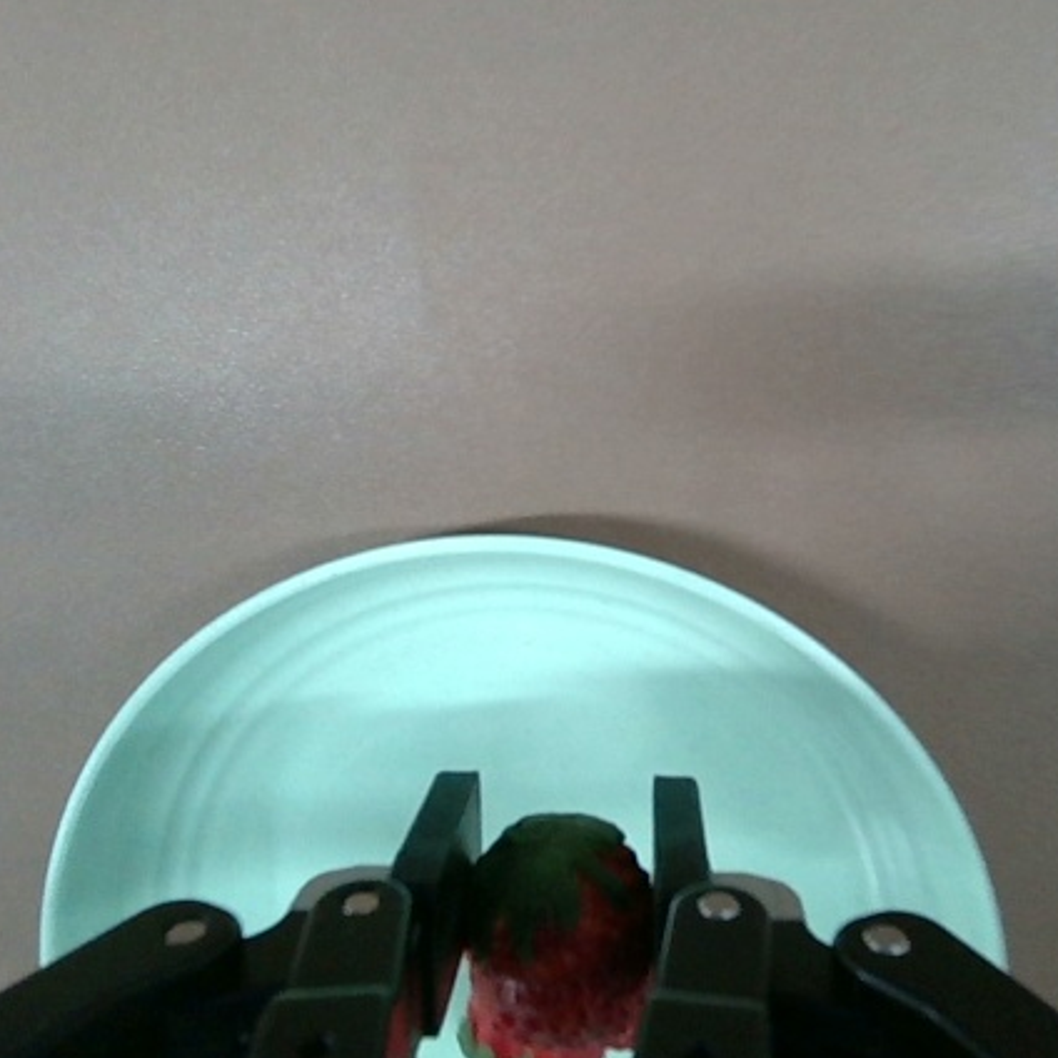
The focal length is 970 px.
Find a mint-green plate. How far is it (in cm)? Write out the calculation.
Position in the image: (570, 672)
Edges: (99, 747), (925, 751)
Apparent size = sqrt((925 - 99)**2 + (751 - 747)**2) = 826 px
Real size ~ 16.3 cm
Depth = focal length * real size / apparent size = 970 * 16.3 / 826 = 19.1 cm
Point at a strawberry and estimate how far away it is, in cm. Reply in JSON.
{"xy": [557, 902], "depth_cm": 13.2}
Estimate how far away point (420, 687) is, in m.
0.210
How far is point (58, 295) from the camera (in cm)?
20.7
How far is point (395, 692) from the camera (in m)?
0.211
